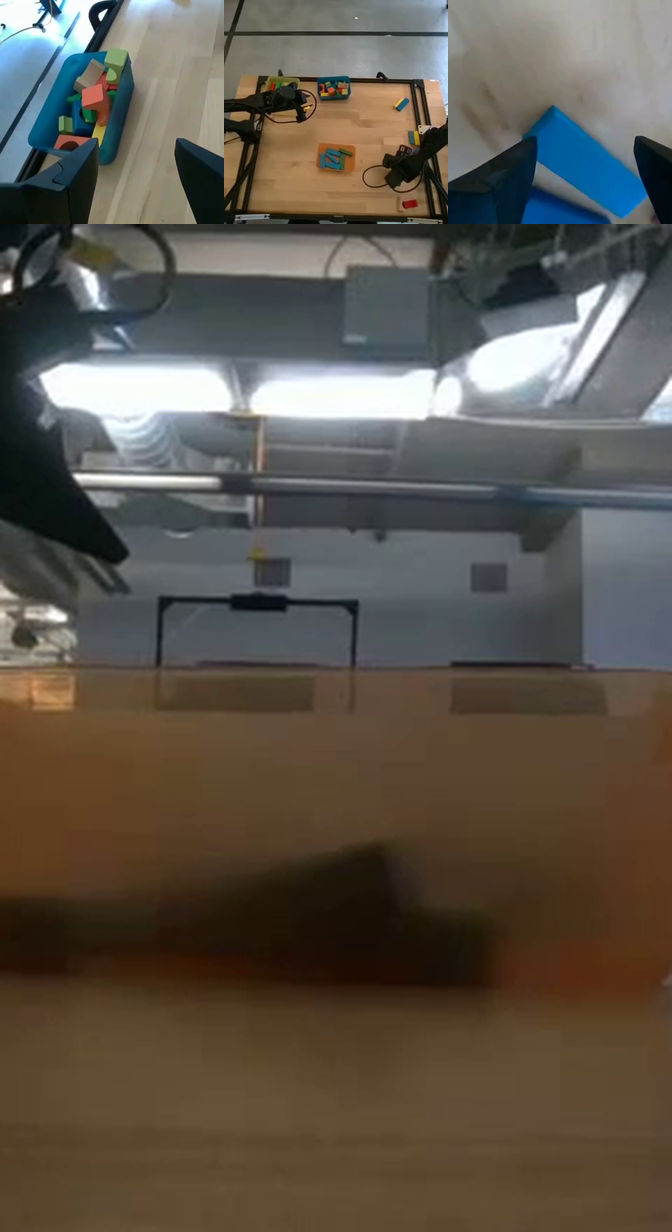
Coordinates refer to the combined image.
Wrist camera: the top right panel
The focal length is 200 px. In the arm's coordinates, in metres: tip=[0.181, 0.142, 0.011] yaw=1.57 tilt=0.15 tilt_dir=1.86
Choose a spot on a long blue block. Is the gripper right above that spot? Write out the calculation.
Long blue block: pixel (585, 163)
Going straight down, the gripper lands at: (583, 136)
Offset right in the picture ≈ 0.002 m
Offset up in the picture ≈ -0.018 m
Picture right, in the arm's axes = (cos(yaw), sin(yaw)) = (cos(1.57), sin(1.57)) = (0.001, 1.000)
Picture up, in the arm's axes = (-sin(yaw), cos(yaw)) = (-1.000, 0.001)
Move = offset right × picture right + offset up × picture up = 0.002 × (0.001, 1.000) + (-0.018) × (-1.000, 0.001) = (0.018, 0.002) m
Goal = tip + move = (0.181, 0.142) + (0.018, 0.002) = (0.199, 0.144) m
Length of the move = √(0.018² + 0.002²) = 0.018 m
Lined up (within 0.02 m)? 0.018 < 0.02, so yes
